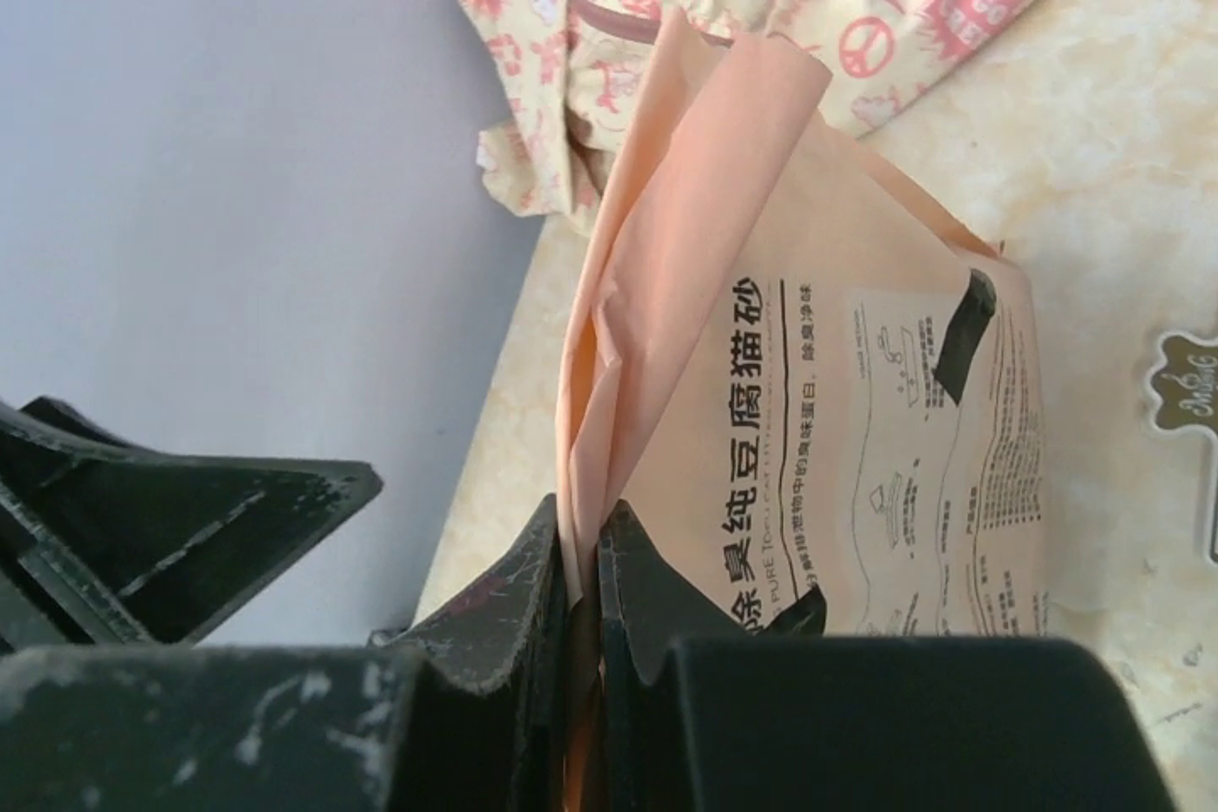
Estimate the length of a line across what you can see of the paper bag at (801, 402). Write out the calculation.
Actual size ≈ 12.6 cm
Endpoints: (801, 53), (801, 594)
Apparent size = 594 − 53 = 541 px
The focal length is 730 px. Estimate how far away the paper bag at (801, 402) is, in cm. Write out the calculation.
Depth = focal length × actual size / apparent size = 730 × 12.6 / 541 = 17.0 cm
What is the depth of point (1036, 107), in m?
0.374
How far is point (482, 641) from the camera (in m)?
0.077
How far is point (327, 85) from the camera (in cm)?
52.3
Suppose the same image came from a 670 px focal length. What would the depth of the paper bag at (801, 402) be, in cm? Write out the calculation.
Depth = focal length × actual size / apparent size = 670 × 12.6 / 541 = 15.6 cm
